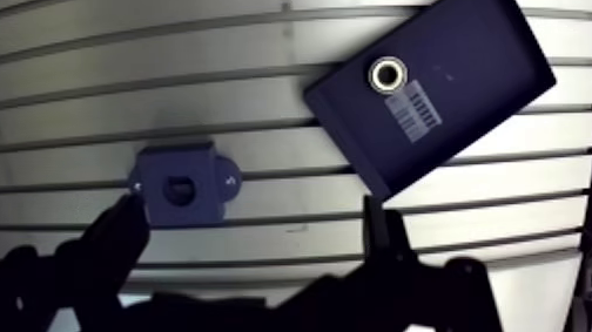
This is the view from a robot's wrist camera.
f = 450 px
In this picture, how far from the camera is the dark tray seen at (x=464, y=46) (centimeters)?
40.1
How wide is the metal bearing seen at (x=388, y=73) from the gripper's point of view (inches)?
1.4
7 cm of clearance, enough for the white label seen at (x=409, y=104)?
yep
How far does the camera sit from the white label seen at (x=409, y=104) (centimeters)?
41.5
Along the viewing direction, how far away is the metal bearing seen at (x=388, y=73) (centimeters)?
40.3
